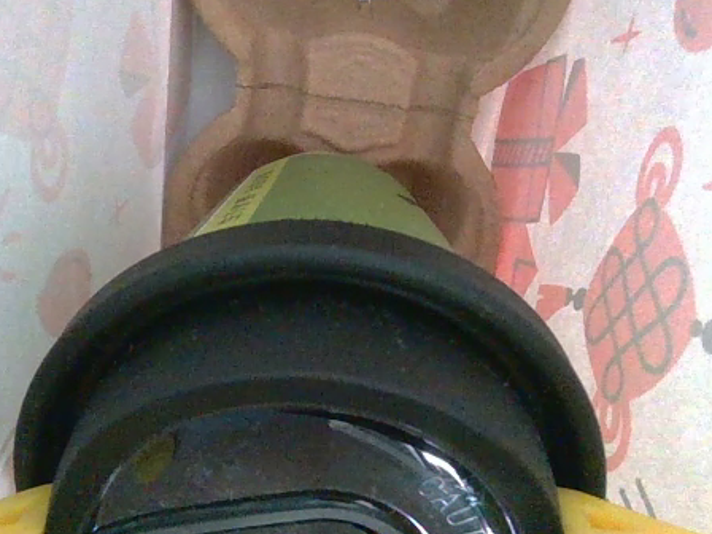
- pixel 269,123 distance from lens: 7.8 in
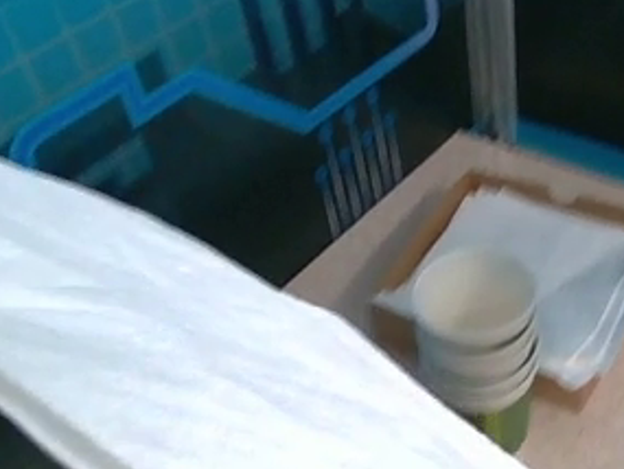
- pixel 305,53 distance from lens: 32.1 in
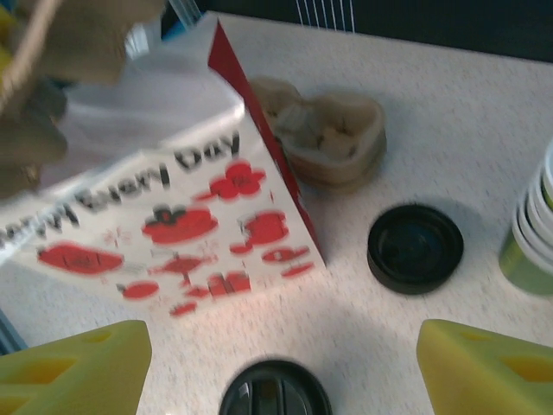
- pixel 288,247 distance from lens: 13.5 in
